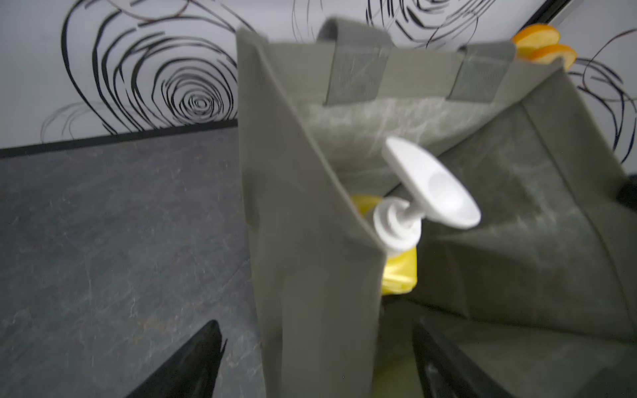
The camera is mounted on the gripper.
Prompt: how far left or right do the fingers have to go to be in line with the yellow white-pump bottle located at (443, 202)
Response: Right 6.0 centimeters.

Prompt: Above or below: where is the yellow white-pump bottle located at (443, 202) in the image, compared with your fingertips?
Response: Above.

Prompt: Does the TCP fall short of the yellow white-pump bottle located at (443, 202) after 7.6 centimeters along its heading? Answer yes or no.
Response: No.

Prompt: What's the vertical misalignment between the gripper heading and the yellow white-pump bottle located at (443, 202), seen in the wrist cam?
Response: Up 4.0 centimeters.

